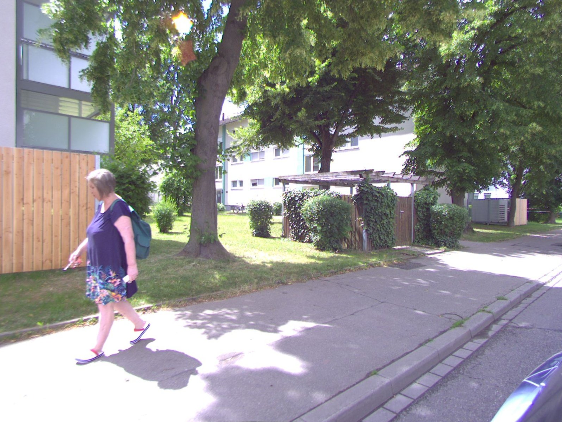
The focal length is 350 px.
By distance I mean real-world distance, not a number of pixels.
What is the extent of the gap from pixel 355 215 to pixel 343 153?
17.3m

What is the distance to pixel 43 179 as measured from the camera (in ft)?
17.6

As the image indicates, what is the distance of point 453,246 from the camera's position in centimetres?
1230

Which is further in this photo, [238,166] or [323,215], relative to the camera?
[238,166]

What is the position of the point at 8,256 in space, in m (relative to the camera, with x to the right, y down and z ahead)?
(-4.20, 0.68, 5.09)

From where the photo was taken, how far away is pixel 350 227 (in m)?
10.1

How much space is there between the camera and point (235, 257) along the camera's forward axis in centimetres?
758

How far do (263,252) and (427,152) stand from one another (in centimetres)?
1222

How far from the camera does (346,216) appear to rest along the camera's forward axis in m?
9.92

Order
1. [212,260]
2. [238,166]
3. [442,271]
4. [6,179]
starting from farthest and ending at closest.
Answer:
1. [238,166]
2. [442,271]
3. [212,260]
4. [6,179]

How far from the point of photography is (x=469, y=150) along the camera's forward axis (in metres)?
15.7

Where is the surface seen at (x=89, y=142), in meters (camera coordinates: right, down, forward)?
(-5.45, -1.86, 9.54)

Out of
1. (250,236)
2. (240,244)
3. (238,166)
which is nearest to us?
(240,244)

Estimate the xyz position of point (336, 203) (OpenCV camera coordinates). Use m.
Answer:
(1.53, -0.20, 9.81)

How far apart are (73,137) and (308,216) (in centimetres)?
696

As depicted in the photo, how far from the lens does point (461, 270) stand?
27.0 feet

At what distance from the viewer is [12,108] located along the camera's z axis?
26.3ft

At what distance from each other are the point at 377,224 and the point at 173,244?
5951mm

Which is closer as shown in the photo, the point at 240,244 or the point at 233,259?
the point at 233,259

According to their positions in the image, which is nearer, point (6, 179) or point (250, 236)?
point (6, 179)

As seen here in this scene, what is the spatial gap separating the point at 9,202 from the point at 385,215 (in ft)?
30.5

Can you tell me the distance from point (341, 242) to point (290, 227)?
9.19 ft

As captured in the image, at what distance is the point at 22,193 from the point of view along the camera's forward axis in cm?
519
